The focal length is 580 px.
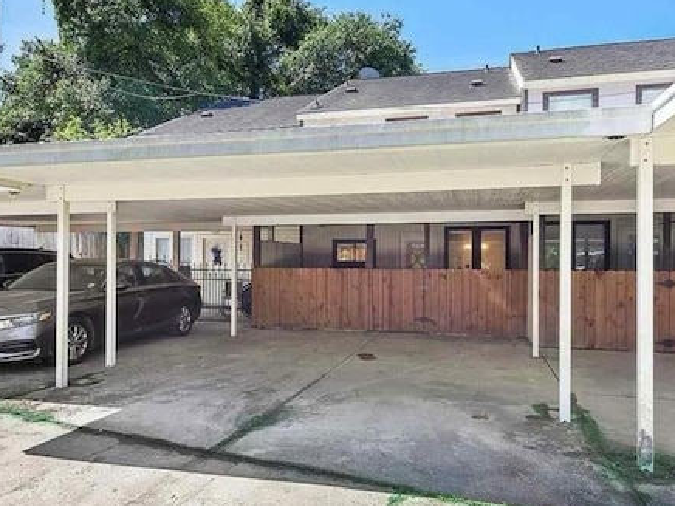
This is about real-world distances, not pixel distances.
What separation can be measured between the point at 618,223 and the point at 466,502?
1082 cm

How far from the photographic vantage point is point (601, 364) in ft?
28.0

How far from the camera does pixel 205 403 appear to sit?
563cm

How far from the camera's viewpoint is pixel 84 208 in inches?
263

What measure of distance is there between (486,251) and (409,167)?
892 cm

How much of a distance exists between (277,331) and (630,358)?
5.99 meters

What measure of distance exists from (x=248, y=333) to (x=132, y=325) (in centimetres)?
268

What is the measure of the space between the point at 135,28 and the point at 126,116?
373cm

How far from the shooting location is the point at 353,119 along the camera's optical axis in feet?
49.0

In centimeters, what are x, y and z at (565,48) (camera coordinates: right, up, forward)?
(587, 530, 1592)

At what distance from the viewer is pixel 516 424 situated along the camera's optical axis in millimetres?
5198

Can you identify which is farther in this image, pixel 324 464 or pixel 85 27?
pixel 85 27

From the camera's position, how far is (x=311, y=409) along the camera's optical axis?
218 inches

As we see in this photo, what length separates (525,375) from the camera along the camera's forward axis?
295 inches

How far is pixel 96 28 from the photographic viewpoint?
22.8 meters

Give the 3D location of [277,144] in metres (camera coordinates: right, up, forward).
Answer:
(-0.45, 0.80, 4.30)

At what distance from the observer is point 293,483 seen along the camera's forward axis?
3653 millimetres

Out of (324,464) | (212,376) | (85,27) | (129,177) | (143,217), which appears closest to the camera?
(324,464)

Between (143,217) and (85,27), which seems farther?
(85,27)

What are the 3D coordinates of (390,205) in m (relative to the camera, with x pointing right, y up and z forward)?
(0.79, 0.72, 8.95)

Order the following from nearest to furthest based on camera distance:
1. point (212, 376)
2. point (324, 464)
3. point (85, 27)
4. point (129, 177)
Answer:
point (324, 464) < point (129, 177) < point (212, 376) < point (85, 27)

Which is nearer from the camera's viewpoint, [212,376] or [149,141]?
[149,141]

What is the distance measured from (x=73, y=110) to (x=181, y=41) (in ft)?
18.9
